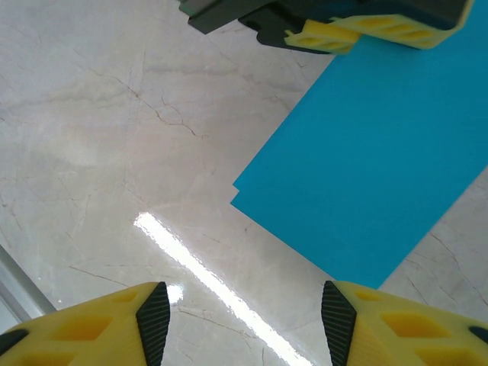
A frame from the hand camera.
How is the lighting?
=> bright, with a glossy streak of glare
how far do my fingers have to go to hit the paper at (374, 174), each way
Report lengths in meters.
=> Right by 0.069 m / up by 0.007 m / forward by 0.076 m.
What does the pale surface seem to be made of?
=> It looks like polished marble or a marble-look tile.
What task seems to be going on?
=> handling or folding a blue sheet
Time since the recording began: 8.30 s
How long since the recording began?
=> 8.30 s
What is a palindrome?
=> It is a word or phrase that reads the same forwards and backwards.
